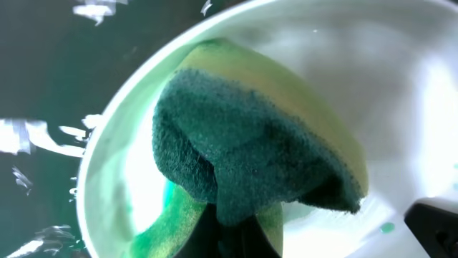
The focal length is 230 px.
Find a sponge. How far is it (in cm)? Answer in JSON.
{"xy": [256, 147], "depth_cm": 7.6}
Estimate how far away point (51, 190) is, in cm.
10.5
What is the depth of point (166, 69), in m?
0.085
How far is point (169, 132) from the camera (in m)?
0.081
